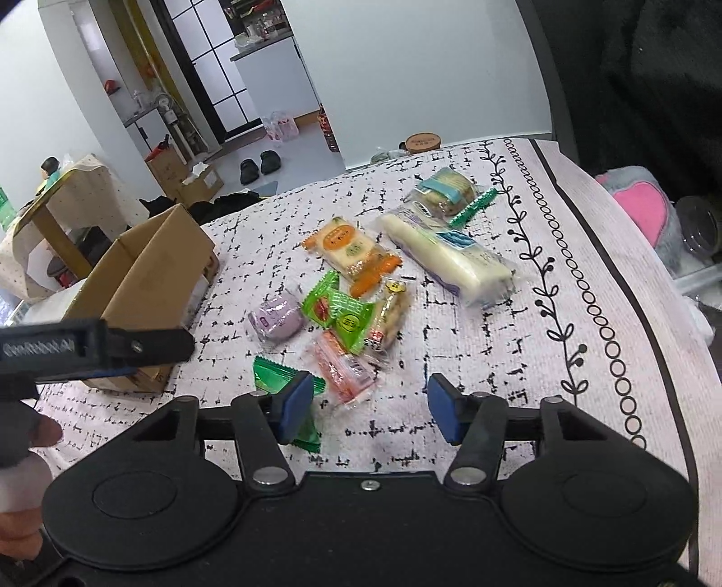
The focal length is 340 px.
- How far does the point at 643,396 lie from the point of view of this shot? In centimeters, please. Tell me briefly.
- Relative to the camera, the point at 643,396 sits at a depth of 13.0 centimeters.
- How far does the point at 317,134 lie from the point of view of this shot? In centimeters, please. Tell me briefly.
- Relative to the camera, the point at 317,134 sits at a depth of 204.8 centimeters.
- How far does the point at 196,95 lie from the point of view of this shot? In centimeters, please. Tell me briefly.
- Relative to the camera, the point at 196,95 sits at a depth of 247.5 centimeters.
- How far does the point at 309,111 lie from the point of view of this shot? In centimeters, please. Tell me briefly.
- Relative to the camera, the point at 309,111 sits at a depth of 226.5 centimeters.
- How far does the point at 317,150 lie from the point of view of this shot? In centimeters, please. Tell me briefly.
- Relative to the camera, the point at 317,150 sits at a depth of 182.4 centimeters.
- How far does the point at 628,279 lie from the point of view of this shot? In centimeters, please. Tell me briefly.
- Relative to the camera, the point at 628,279 sits at a depth of 17.8 centimeters.
